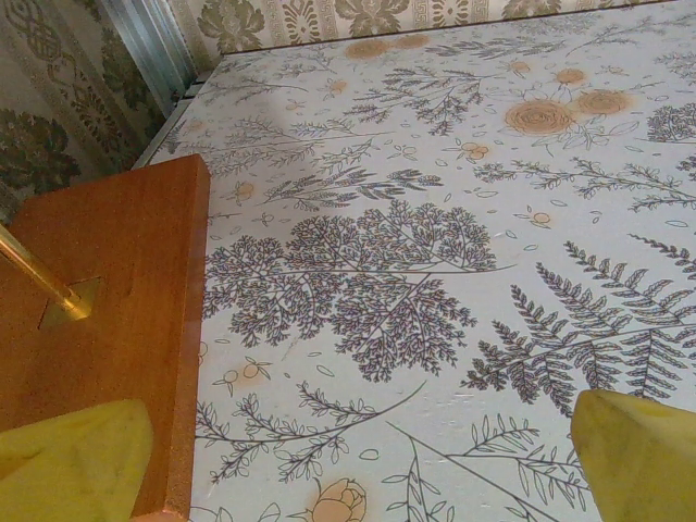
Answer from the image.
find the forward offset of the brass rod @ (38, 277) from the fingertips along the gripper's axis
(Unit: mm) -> 97 mm
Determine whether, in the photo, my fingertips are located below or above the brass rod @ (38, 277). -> below
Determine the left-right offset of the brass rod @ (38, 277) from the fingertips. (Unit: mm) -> 143 mm to the left
